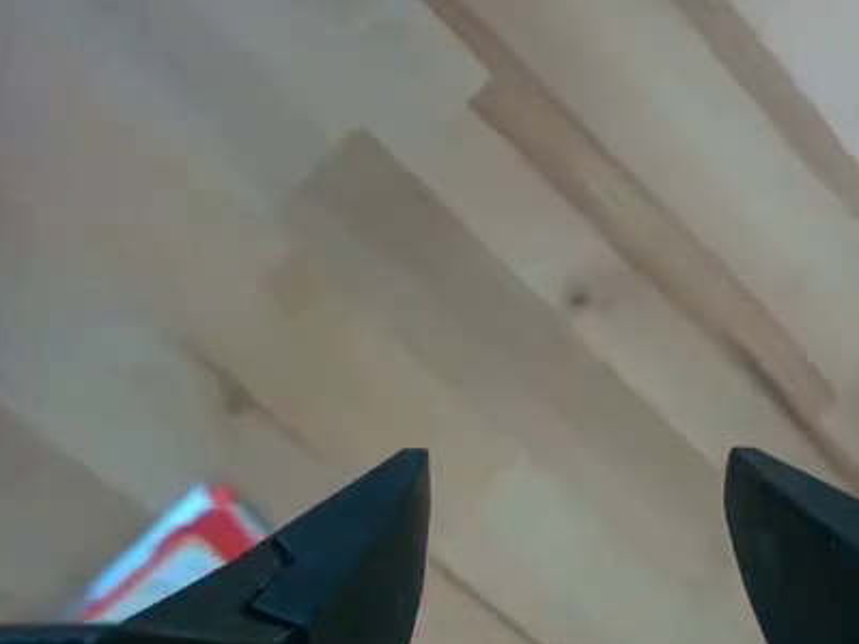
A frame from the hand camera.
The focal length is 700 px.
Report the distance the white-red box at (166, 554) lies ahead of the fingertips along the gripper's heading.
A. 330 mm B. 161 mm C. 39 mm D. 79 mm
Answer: D. 79 mm
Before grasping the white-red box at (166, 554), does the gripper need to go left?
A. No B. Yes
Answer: B. Yes
